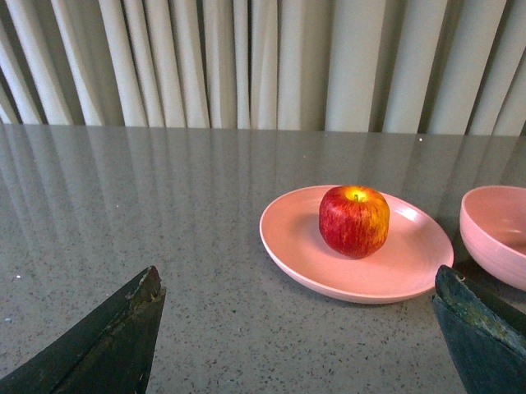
Viewed in portrait after a clockwise quarter-turn, does the apple lie toward the top or bottom?
Answer: Bottom
Are both of these false from the camera's view: 'the apple is right of the gripper' and 'the gripper is left of the apple'?
Answer: No
